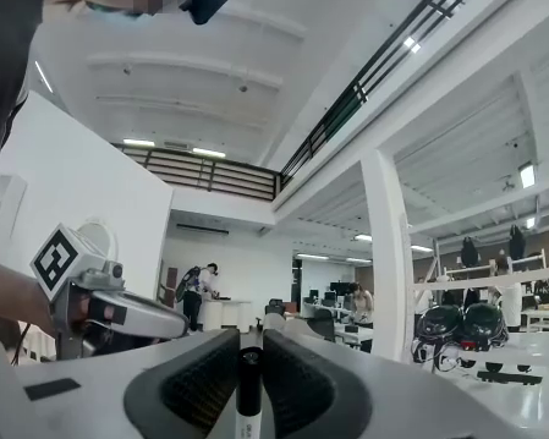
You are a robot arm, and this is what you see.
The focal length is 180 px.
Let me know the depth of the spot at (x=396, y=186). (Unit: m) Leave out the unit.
1.56
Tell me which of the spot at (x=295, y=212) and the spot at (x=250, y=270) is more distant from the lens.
spot at (x=250, y=270)
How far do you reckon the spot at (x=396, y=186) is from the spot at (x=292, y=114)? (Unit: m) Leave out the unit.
3.49
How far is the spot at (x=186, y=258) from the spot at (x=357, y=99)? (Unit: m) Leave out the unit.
4.48
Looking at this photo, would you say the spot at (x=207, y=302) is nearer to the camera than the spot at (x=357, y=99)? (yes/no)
no
